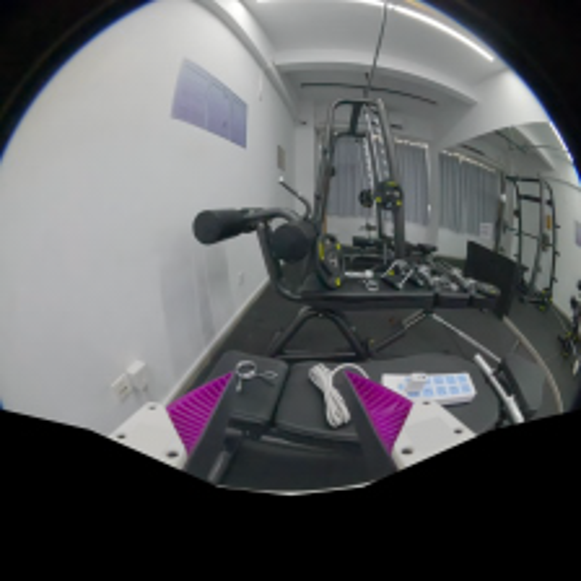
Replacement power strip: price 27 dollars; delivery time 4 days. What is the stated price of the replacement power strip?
27 dollars

The spot at <286, 429> — depth?
45.7 cm

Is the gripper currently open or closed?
The gripper is open.

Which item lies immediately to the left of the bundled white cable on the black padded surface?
A metal spring clip lies to the left of the bundled white cable.

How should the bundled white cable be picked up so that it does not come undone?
Grip the whole bundle around its middle.

Seen from the camera, which is farther off, the point at <473, 234> or the point at <245, 421>?
the point at <473, 234>

What's the additional depth of the point at <341, 169> compared with the point at <180, 369>?
286.8 cm

